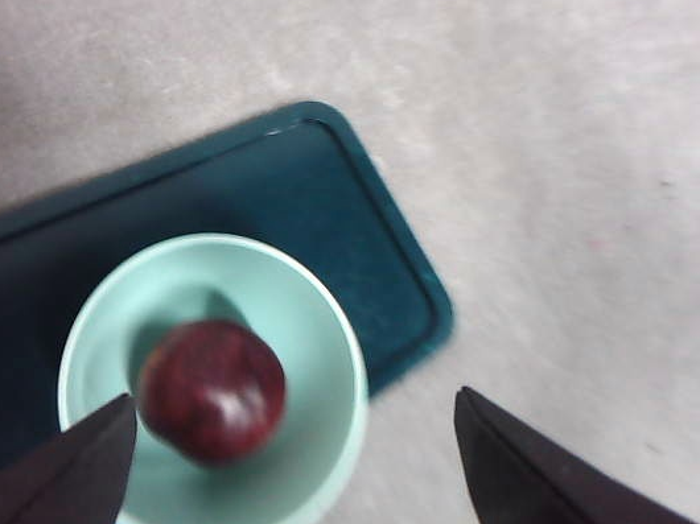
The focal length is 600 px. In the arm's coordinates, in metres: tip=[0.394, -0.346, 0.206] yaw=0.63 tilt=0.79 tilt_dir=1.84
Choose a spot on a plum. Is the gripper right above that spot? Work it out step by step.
Plum: at (214, 390)
Going straight down, the gripper lands at: (188, 452)
Gap right in the picture ≈ 0.008 m
Gap up in the picture ≈ 0.024 m
Picture right, in the arm's axes = (cos(yaw), sin(yaw)) = (cos(0.63), sin(0.63)) = (0.808, 0.589)
Picture up, in the arm's axes = (-sin(yaw), cos(yaw)) = (-0.589, 0.808)
Move = gap right × picture right + gap up × picture up = 0.008 × (0.808, 0.589) + 0.024 × (-0.589, 0.808) = (-0.008, 0.024) m
New position = tip + move = (0.394, -0.346) + (-0.008, 0.024) = (0.386, -0.322) m
Length of the move = √((-0.008)² + 0.024²) = 0.025 m
Lined up (within 0.02 m)? 0.025 ≥ 0.02, so no
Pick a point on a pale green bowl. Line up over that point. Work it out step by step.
Pale green bowl: at (328, 330)
Going straight down, the gripper lands at: (188, 452)
Gap right in the picture ≈ 0.058 m
Gap up in the picture ≈ 0.052 m
Picture right, in the arm's axes = (cos(yaw), sin(yaw)) = (cos(0.63), sin(0.63)) = (0.808, 0.589)
Picture up, in the arm's axes = (-sin(yaw), cos(yaw)) = (-0.589, 0.808)
Move = gap right × picture right + gap up × picture up = 0.058 × (0.808, 0.589) + 0.052 × (-0.589, 0.808) = (0.016, 0.076) m
New position = tip + move = (0.394, -0.346) + (0.016, 0.076) = (0.410, -0.270) m
Length of the move = √(0.016² + 0.076²) = 0.078 m
Lined up to begin with (within 0.02 m)? 0.078 ≥ 0.02, so no
